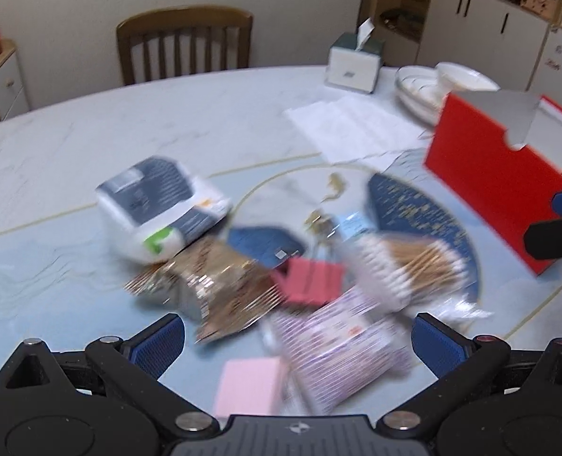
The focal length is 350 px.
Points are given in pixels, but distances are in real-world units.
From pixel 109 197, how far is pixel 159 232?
1.86 inches

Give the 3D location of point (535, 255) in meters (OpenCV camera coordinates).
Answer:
(0.123, 0.013, 0.140)

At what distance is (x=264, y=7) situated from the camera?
3.601ft

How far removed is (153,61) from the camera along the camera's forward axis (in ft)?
3.52

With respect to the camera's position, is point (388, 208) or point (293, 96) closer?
point (388, 208)

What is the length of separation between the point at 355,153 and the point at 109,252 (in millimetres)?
306

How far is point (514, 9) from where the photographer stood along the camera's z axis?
4.951 feet

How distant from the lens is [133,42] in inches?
39.15

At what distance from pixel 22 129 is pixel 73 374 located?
550mm

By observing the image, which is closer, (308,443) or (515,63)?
(308,443)

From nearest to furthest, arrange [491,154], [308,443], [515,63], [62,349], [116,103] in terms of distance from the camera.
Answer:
[308,443]
[62,349]
[491,154]
[116,103]
[515,63]

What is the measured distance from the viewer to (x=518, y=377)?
76 mm

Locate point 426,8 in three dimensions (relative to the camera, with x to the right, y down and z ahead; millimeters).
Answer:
(1096, -1703, 2182)

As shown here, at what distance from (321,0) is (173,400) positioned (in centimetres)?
142.6

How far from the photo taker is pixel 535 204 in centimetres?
29.0

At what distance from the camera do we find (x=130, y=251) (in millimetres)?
242

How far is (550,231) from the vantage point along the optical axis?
13.1 centimetres

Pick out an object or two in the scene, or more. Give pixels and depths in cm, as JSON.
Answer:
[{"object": "red binder clip", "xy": [309, 279], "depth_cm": 25.5}, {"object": "red box", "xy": [491, 182], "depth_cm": 33.6}]
